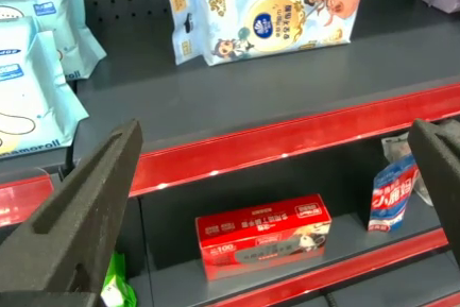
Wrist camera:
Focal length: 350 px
> How much length does the red box at pixel (262, 236) have (inches)?
9.2 inches
> please estimate depth for the red box at pixel (262, 236)
Give it in inches.
24.2 inches
